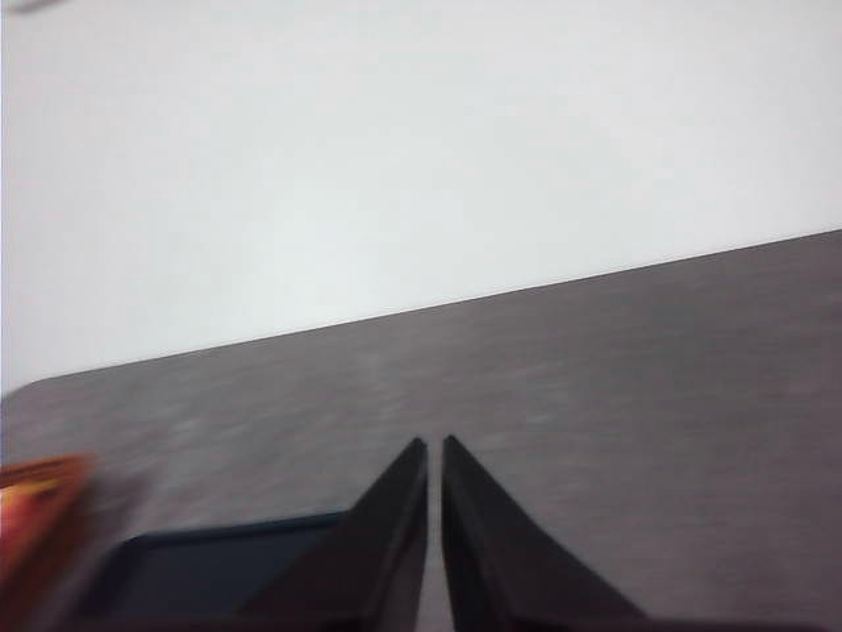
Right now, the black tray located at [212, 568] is 0.414 meters from the gripper tips.
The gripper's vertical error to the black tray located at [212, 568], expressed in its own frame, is 0.278 meters down.
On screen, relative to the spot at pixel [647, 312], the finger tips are lower.
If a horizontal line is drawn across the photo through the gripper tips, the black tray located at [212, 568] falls below it.
